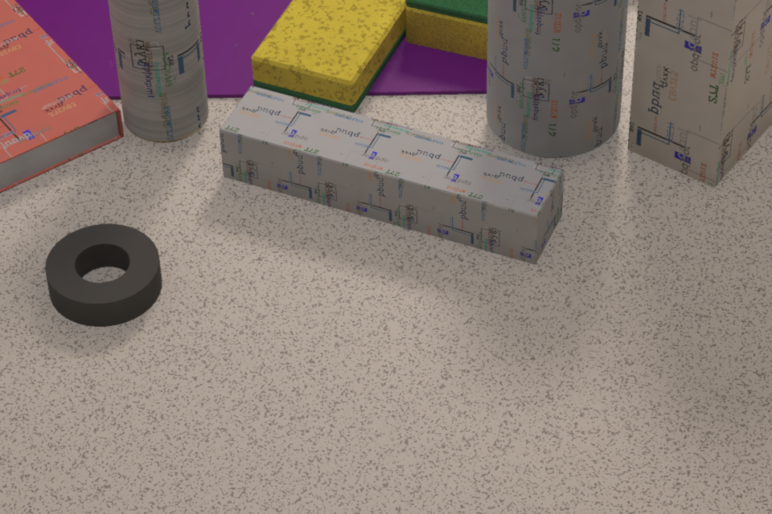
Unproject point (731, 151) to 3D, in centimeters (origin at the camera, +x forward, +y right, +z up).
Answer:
(138.3, 20.8, 6.4)

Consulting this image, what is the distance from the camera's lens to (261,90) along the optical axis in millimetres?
1398

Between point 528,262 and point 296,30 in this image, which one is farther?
point 296,30

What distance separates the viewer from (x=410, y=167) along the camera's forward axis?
4.413ft

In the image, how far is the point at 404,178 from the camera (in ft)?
4.39

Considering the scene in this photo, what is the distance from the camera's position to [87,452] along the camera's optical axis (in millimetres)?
1245

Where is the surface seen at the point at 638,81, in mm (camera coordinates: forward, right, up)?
(1369, 151, 105)

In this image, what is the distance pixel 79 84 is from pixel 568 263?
330 mm

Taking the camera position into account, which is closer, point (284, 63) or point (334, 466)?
point (334, 466)

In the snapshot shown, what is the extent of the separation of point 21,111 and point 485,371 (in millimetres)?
346

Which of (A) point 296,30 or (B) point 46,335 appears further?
(A) point 296,30

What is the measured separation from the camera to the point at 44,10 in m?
1.52

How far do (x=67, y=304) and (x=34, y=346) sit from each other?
30mm

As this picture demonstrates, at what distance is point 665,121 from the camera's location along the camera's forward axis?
54.16 inches

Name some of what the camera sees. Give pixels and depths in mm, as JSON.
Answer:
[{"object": "box", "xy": [393, 173], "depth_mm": 1341}]

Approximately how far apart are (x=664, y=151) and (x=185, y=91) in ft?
0.96

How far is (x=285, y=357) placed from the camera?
129.2 centimetres

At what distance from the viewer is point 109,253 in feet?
4.39
